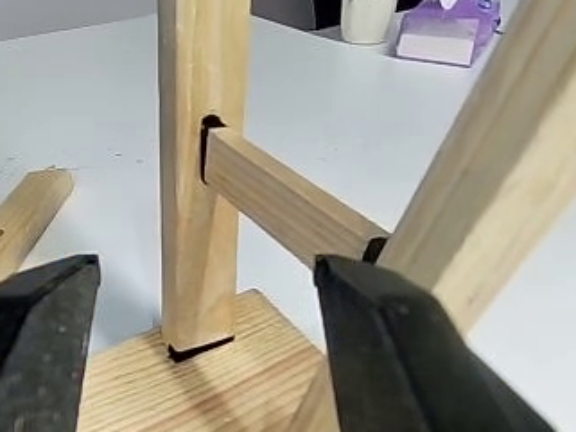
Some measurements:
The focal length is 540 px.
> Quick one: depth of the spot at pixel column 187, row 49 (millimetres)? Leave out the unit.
207
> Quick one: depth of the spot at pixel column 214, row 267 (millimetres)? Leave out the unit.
245
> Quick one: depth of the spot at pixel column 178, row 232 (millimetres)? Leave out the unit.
231
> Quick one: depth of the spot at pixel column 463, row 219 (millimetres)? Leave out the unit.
124
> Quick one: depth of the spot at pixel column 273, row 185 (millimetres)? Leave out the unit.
192
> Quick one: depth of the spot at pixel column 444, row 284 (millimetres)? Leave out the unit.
132
